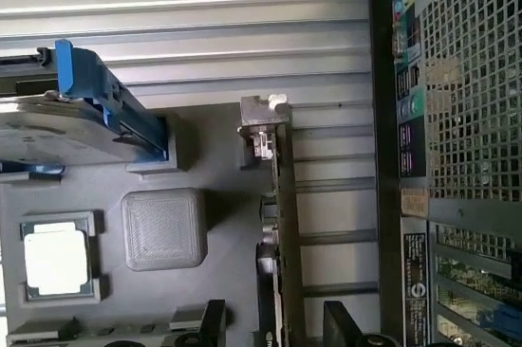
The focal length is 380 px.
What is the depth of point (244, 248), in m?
0.27
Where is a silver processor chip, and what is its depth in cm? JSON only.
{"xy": [58, 258], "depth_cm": 25.5}
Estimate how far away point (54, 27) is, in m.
0.28
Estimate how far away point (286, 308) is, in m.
0.20
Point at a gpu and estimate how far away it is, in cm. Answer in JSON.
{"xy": [269, 324], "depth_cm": 20.0}
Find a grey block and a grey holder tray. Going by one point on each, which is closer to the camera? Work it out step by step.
Grey block: at (163, 229), depth ~ 13.2 cm
Grey holder tray: at (219, 162), depth ~ 27.2 cm
Comparison: 13.2 < 27.2
Closer: grey block
